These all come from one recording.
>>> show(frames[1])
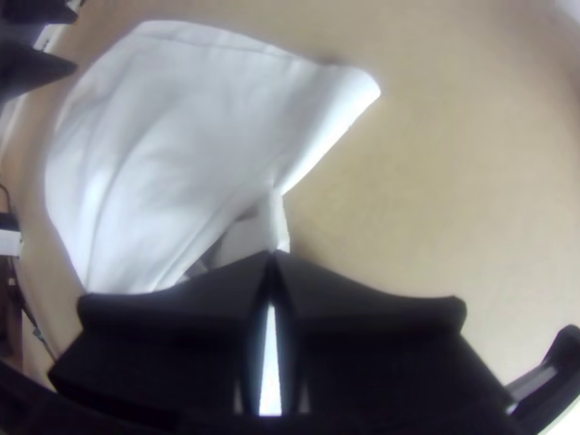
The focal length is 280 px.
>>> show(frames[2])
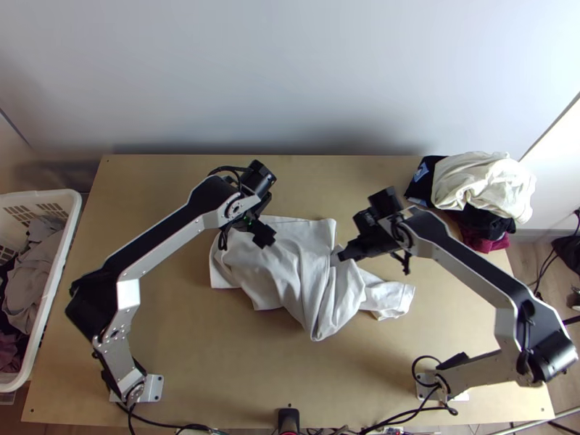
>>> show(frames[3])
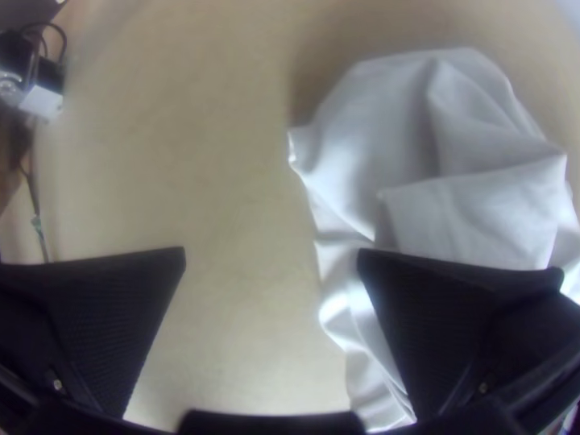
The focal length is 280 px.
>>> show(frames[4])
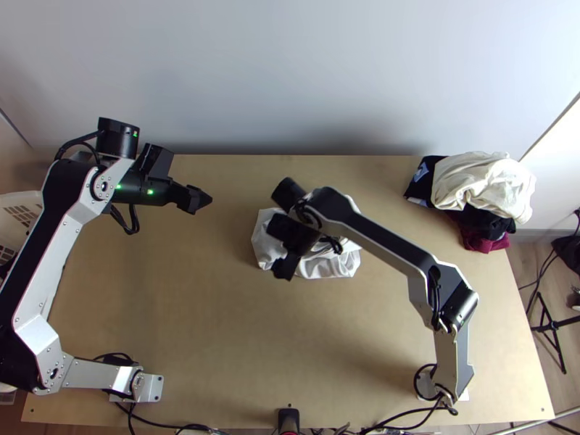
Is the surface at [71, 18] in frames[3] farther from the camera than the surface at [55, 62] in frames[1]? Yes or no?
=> yes
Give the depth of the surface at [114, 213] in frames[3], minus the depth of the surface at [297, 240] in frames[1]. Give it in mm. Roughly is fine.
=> 49mm
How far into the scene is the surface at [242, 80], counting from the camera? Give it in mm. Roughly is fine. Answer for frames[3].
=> 211mm
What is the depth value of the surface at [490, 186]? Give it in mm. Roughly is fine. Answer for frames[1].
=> 160mm
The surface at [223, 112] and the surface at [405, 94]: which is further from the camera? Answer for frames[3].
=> the surface at [223, 112]
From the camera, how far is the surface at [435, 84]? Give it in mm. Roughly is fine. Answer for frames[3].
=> 107mm
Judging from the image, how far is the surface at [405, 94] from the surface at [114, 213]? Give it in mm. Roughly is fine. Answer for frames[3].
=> 276mm
